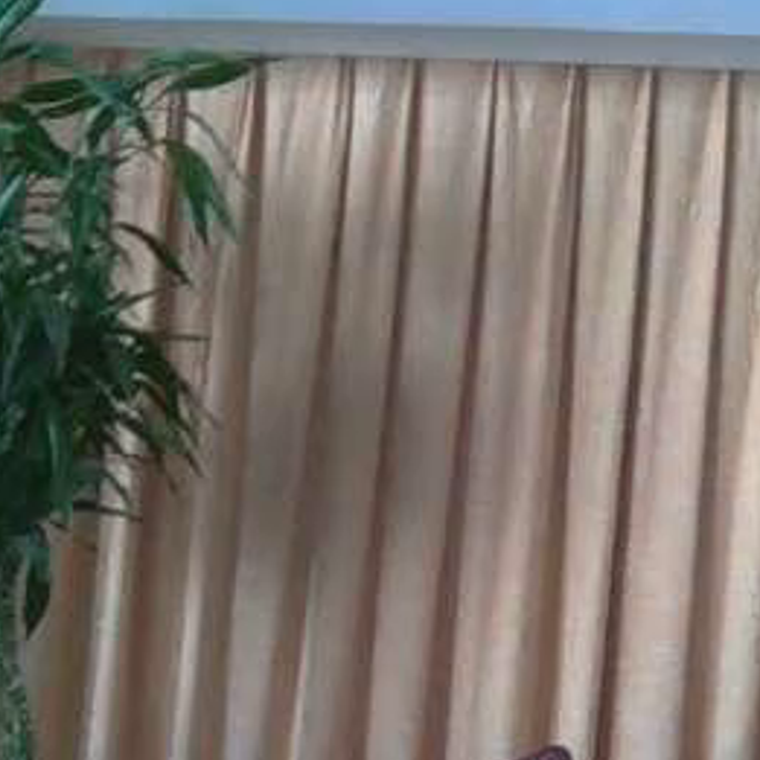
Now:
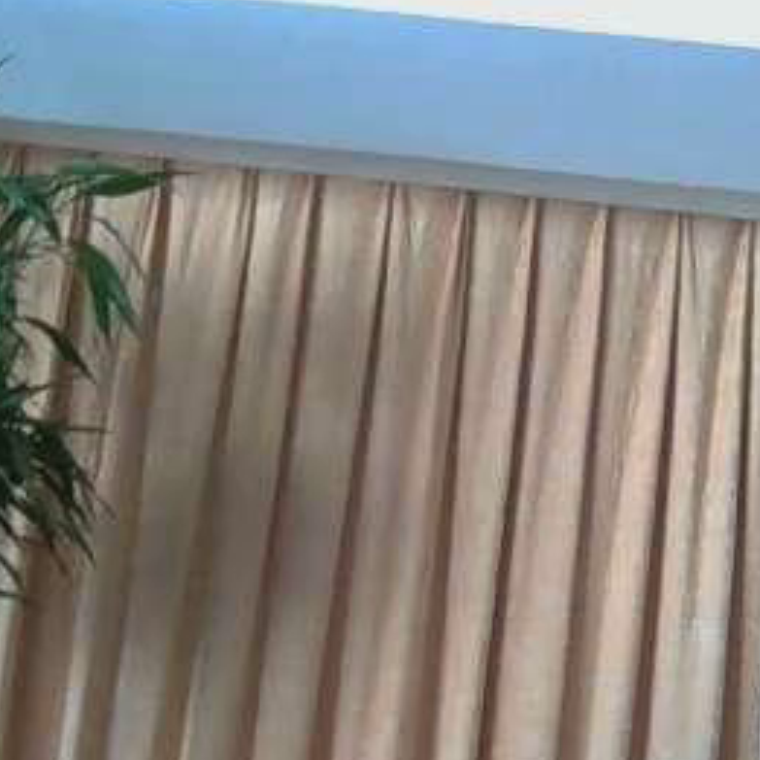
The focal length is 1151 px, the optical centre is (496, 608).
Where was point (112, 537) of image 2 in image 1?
[220, 450]
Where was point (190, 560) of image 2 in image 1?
[301, 473]
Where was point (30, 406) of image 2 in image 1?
[128, 316]
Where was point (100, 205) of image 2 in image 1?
[194, 101]
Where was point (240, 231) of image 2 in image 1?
[338, 125]
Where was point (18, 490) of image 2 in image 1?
[123, 406]
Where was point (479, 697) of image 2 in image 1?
[603, 606]
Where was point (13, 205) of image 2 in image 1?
[102, 104]
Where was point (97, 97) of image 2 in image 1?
out of view
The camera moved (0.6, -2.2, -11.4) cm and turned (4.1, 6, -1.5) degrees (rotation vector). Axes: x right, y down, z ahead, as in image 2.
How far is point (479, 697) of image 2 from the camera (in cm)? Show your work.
Match in image 1: (603, 606)
Lens distortion: small
Corrected for the turn = (603, 606) rotated by (-4.1, -6, 1.5) degrees = (481, 690)
Parallax in y = 690 - 697 = -7 px, too small to triangulate
Estimated depth ~ 257.9 cm
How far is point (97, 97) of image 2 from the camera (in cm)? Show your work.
Match in image 1: out of view, so can't triangulate
Estimated depth ~ 231.6 cm
